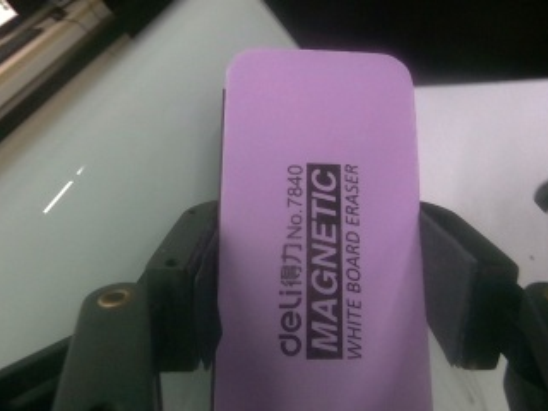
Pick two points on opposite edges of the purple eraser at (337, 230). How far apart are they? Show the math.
Real size ≈ 4.3 cm
Edges: (220, 230), (416, 230)
Size in the image = 416 − 220 = 196 px
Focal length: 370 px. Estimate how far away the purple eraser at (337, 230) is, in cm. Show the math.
Distance = focal length × real size / size in the image = 370 × 4.3 / 196 = 8.1 cm
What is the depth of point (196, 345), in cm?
6.7
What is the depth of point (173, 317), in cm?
6.6
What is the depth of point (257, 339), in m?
0.07
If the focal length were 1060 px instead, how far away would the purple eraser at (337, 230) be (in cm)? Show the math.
Distance = focal length × real size / size in the image = 1060 × 4.3 / 196 = 23.3 cm
